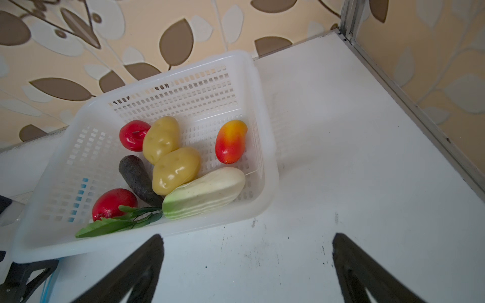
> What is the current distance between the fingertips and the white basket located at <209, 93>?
~29.9 cm
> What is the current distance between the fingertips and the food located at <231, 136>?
~20.2 cm
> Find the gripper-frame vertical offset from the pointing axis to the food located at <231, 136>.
2.4 cm down
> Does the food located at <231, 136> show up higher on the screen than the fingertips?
yes
